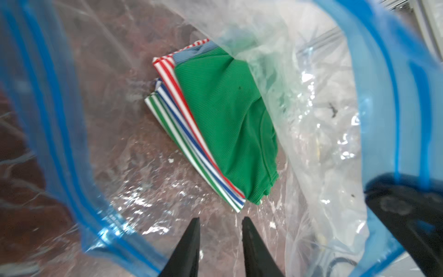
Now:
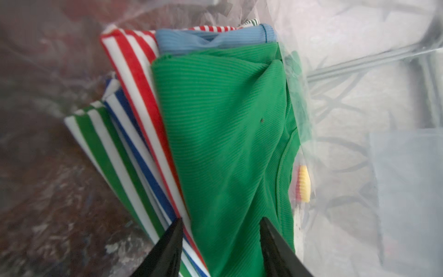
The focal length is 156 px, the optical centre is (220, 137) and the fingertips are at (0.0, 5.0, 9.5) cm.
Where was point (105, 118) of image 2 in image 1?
[158, 98]
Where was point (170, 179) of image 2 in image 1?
[191, 122]
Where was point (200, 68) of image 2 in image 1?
[194, 65]
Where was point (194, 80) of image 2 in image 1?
[192, 71]
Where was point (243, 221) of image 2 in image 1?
[236, 140]
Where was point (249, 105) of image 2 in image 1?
[225, 78]
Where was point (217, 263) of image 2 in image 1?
[225, 165]
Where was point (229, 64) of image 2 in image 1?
[210, 60]
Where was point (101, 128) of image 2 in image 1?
[158, 103]
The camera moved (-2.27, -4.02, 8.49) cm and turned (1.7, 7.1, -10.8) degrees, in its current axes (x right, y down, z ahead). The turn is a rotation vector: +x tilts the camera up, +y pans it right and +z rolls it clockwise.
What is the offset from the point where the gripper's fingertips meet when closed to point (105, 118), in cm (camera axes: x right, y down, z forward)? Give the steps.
Match in image 1: (158, 98)
Lens distortion: small
Corrected for the turn = (158, 98) rotated by (-1.7, -7.1, 10.8) degrees = (144, 88)
Shift in x = 144 - 105 = 39 px
Pixels from centre = 144 - 220 = -76 px
Depth = (focal length * move right - pixels from centre * move ahead) / shift = (156 * (-2.27) - (-76) * 8.49) / 39 = (-354.12 - (-645.24)) / 39 = 291.12 / 39 = 7.5 cm
Right of the camera = (x - centre x) * depth / focal length = (105 - 220) * 7.5 / 156 = -5.5 cm
Down from the camera = (y - centre y) * depth / focal length = (118 - 137) * 7.5 / 156 = -0.9 cm
Offset = (right, down, depth) - fingertips = (-5.5, -0.9, 7.5) - (0.0, 5.0, 9.5) = (-5.5, -5.9, -2.0) cm
Is that point where the fingertips would close? no
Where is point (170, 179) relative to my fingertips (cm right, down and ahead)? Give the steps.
Match in image 1: (191, 122)
Lens distortion: small
Corrected for the turn = (191, 122) rotated by (-1.7, -7.1, 10.8) degrees = (174, 119)
Shift in y = 119 - 179 = -60 px
Pixels from centre = 119 - 137 = -18 px
Depth = (focal length * move down - pixels from centre * move ahead) / shift = (156 * (-4.02) - (-18) * 8.49) / (-60) = (-627.12 - (-152.82)) / (-60) = -474.3 / (-60) = 7.9 cm
Right of the camera = (x - centre x) * depth / focal length = (170 - 220) * 7.9 / 156 = -2.5 cm
Down from the camera = (y - centre y) * depth / focal length = (179 - 137) * 7.9 / 156 = 2.1 cm
Offset = (right, down, depth) - fingertips = (-2.5, 2.1, 7.9) - (0.0, 5.0, 9.5) = (-2.5, -2.9, -1.6) cm
Is that point where the fingertips would close? no
